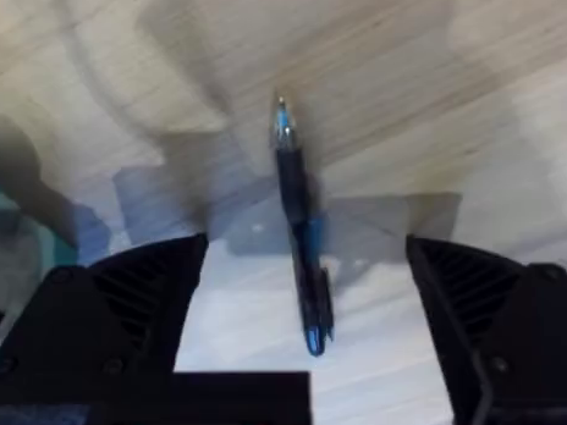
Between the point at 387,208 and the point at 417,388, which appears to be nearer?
the point at 387,208

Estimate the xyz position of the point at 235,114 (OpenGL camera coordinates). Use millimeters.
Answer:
(-19, 39, -176)

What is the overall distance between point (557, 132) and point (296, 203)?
11.0cm

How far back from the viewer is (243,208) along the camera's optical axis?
202mm

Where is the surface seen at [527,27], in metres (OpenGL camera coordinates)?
(0.086, 0.066, -0.154)

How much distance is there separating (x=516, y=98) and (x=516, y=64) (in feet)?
0.045

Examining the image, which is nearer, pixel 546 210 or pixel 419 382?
pixel 546 210

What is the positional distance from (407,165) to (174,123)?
3.84 inches

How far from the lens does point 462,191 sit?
0.194 metres

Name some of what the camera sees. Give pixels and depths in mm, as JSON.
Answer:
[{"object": "dark pen", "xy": [299, 244], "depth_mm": 205}]

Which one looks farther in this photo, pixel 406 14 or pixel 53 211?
pixel 53 211

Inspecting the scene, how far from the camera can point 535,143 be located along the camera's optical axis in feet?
0.589

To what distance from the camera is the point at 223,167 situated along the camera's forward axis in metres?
0.190

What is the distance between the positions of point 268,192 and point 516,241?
12.1cm

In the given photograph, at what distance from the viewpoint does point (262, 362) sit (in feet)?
0.872

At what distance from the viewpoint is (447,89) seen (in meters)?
0.168

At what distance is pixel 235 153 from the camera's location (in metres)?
0.186

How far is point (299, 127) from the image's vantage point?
17.9 cm
